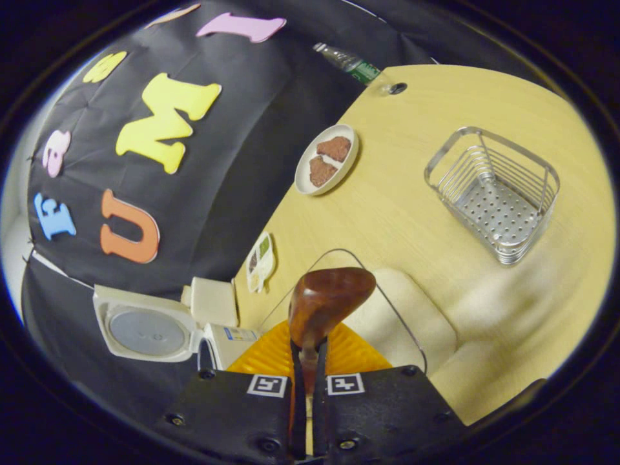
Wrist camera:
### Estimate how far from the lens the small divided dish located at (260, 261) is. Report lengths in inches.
around 22.8 in

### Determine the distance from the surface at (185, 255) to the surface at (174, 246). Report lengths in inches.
around 2.6 in

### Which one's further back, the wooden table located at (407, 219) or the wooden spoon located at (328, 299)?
the wooden table

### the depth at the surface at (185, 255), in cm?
around 72.3 cm

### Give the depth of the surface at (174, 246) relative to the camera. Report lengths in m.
around 0.691 m

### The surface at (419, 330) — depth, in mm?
around 173 mm

